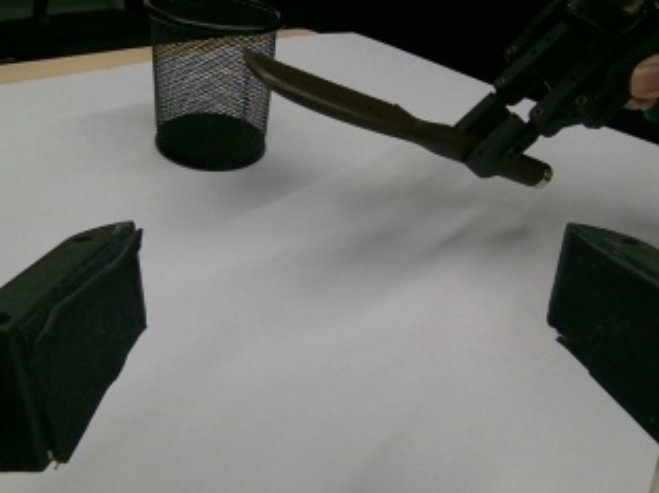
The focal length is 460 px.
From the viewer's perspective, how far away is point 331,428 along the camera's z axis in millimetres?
189

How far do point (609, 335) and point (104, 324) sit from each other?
0.089m

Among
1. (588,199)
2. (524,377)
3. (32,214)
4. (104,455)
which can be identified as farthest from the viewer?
(588,199)

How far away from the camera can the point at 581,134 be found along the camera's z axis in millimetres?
519

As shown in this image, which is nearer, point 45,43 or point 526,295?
point 526,295

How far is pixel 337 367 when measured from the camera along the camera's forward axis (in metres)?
0.214

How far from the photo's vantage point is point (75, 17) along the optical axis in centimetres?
116.1

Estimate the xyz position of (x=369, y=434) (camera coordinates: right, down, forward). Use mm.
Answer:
(16, 78, 190)

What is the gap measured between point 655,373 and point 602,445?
16.4 centimetres

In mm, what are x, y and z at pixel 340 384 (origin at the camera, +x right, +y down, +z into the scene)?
(5, 62, 207)

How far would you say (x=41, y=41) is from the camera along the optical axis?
919mm

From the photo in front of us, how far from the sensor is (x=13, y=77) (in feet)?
1.406

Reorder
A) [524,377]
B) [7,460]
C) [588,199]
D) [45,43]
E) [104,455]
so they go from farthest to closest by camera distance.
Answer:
1. [45,43]
2. [588,199]
3. [524,377]
4. [104,455]
5. [7,460]

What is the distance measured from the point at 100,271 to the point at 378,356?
167 millimetres

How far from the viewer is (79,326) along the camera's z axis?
0.224 feet

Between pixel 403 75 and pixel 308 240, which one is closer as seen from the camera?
pixel 308 240

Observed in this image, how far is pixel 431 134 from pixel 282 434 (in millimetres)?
176

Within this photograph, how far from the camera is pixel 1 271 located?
0.723 feet

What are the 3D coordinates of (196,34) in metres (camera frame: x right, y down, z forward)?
(-0.078, -0.123, 0.264)

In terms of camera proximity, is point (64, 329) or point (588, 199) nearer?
point (64, 329)

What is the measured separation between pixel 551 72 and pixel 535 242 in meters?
0.113

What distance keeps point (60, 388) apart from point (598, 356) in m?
0.092

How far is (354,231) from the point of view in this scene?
0.300 metres
